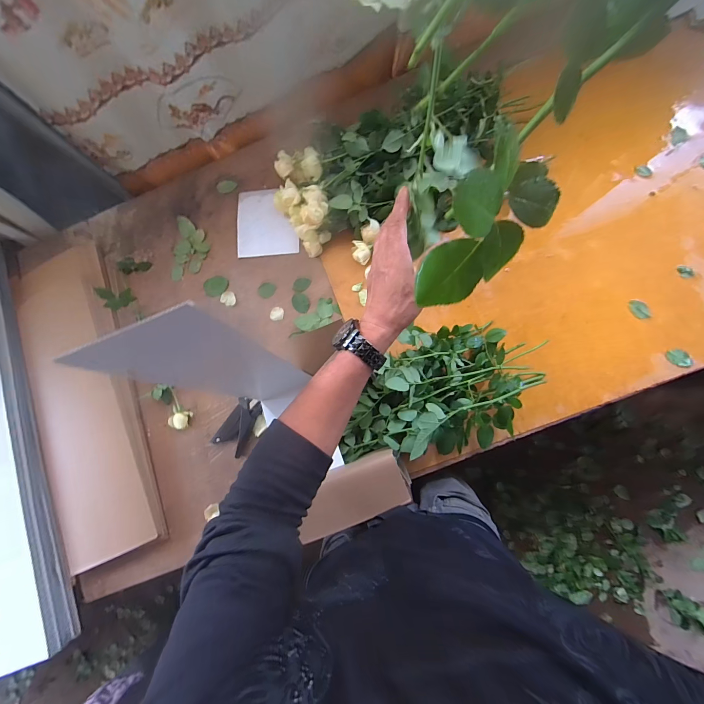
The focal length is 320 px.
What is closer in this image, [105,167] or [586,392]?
[586,392]

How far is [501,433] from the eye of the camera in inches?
25.08

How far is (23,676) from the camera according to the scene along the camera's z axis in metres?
1.249

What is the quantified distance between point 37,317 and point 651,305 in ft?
4.431

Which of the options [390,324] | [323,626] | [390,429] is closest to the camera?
[323,626]

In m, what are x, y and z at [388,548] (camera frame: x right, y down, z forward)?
(0.043, 0.228, 0.369)

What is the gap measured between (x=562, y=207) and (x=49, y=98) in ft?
4.865

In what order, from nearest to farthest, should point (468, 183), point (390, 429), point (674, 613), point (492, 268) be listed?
1. point (468, 183)
2. point (492, 268)
3. point (390, 429)
4. point (674, 613)

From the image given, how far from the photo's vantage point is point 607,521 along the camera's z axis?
1190mm

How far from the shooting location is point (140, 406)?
0.724 meters

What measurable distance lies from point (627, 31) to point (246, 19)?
740mm

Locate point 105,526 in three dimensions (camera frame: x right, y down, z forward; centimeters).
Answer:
(-52.5, 37.2, 67.6)

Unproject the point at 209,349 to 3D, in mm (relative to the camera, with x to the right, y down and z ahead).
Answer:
(-328, -6, 732)

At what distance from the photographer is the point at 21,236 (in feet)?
2.663

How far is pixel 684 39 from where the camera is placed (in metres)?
0.713

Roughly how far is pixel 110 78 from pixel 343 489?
88.2 centimetres

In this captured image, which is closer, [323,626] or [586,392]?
[323,626]

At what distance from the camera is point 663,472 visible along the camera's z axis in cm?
121.9

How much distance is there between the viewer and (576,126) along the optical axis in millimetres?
1023

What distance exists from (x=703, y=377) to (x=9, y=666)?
198.2cm

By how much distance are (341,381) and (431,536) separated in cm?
21.3

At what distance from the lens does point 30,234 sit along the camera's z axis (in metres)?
0.813

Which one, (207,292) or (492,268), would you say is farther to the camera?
(207,292)
